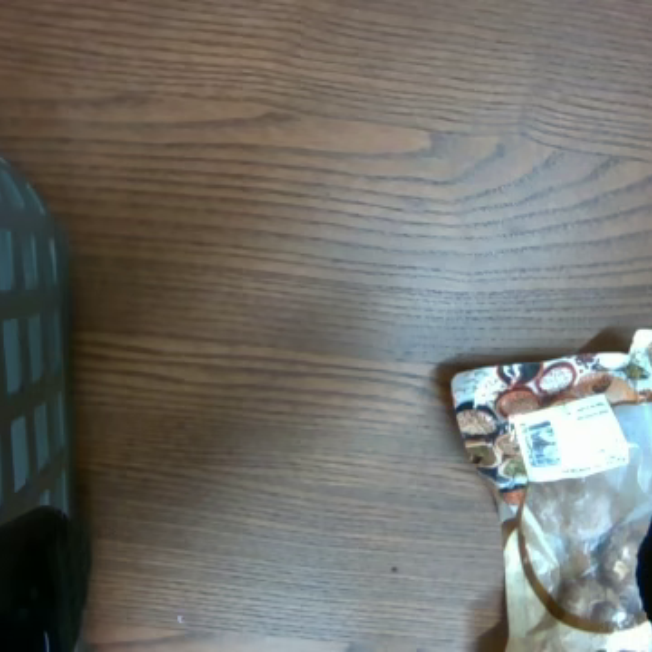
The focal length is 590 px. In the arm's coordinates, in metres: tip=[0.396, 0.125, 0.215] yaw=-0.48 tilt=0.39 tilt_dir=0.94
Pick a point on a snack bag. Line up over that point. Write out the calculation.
Snack bag: at (594, 428)
Going straight down, the gripper lands at: (333, 363)
Offset right in the image ≈ 0.127 m
Offset up in the image ≈ -0.026 m
Image right, in the arm's axes = (cos(yaw), sin(yaw)) = (cos(-0.48), sin(-0.48)) = (0.887, -0.462)
Image up, in the arm's axes = (-sin(yaw), cos(yaw)) = (0.462, 0.887)
Move = offset right × image right + offset up × image up = 0.127 × (0.887, -0.462) + (-0.026) × (0.462, 0.887) = (0.101, -0.082) m
New position = tip + move = (0.396, 0.125) + (0.101, -0.082) = (0.497, 0.043) m
Length of the move = √(0.101² + (-0.082)²) = 0.130 m
Lined up before the move (within 0.02 m)? 0.130 ≥ 0.02, so no
